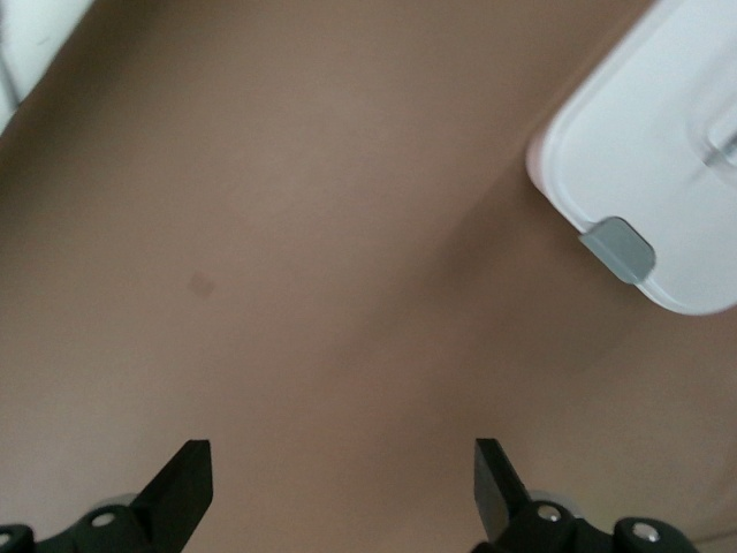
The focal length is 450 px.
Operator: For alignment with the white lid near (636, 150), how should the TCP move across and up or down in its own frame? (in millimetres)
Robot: The gripper should go 228 millimetres right and 152 millimetres up.
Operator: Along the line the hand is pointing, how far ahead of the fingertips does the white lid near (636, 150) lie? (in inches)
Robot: 8.5 inches more.
